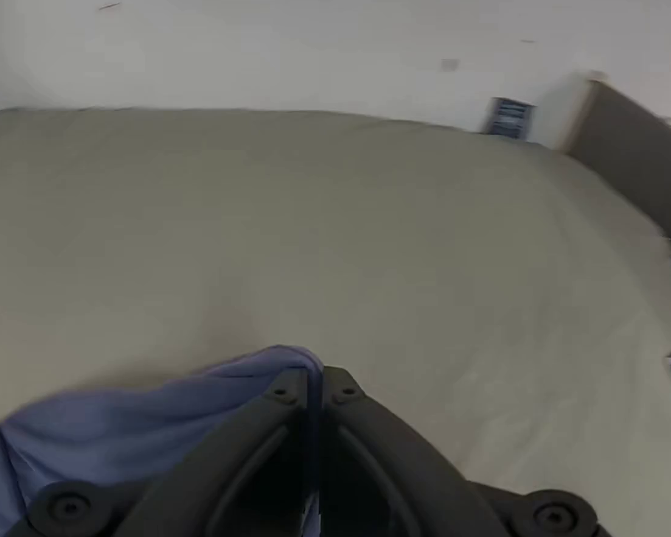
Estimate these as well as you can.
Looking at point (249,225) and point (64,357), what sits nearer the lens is point (64,357).
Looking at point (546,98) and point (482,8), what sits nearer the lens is point (482,8).
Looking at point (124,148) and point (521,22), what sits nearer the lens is point (124,148).
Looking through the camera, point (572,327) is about 45.4 centimeters away.
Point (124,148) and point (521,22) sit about 115.5 centimeters from each other.
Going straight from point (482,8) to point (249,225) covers 91.9 centimeters.
